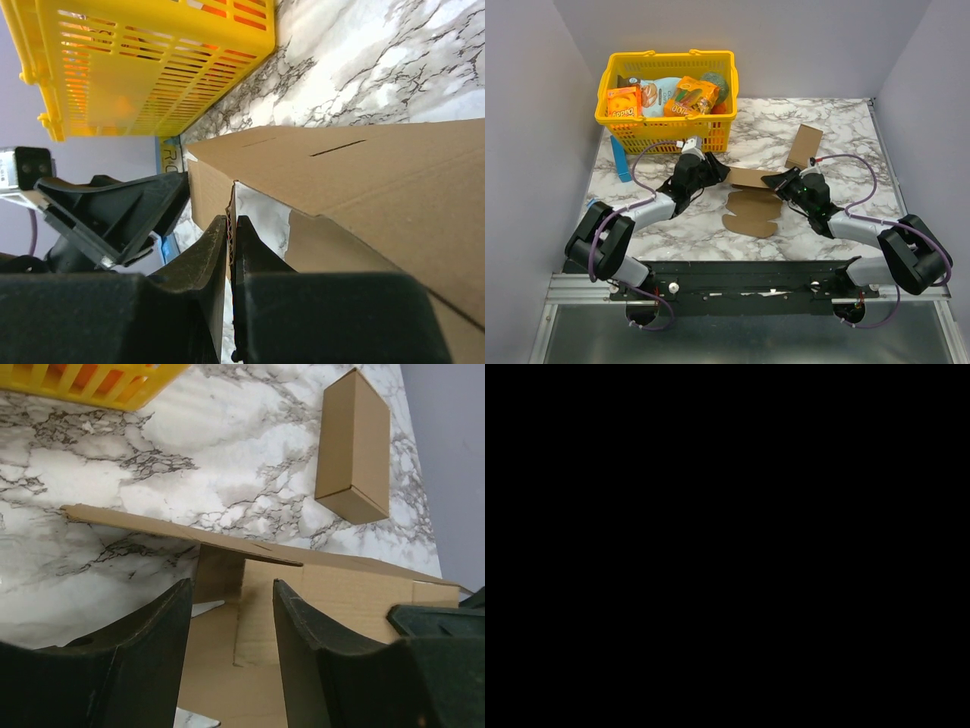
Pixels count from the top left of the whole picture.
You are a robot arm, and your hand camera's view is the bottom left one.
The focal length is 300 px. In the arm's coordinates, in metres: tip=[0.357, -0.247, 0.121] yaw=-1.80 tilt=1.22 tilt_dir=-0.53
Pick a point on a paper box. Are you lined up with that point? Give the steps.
Paper box: pixel (341, 592)
Spot straight below the gripper: (152, 598)
Gap right in the picture ≈ 0.078 m
Gap up in the picture ≈ 0.001 m
Picture right, in the arm's axes = (cos(yaw), sin(yaw)) = (cos(-1.80), sin(-1.80)) = (-0.227, -0.974)
Picture up, in the arm's axes = (-sin(yaw), cos(yaw)) = (0.974, -0.227)
Move = gap right × picture right + gap up × picture up = 0.078 × (-0.227, -0.974) + 0.001 × (0.974, -0.227) = (-0.017, -0.076) m
Target = tip + move = (0.357, -0.247) + (-0.017, -0.076) = (0.340, -0.323) m
Distance to move = √((-0.017)² + (-0.076)²) = 0.078 m
Lined up (within 0.02 m)? 0.078 ≥ 0.02, so no
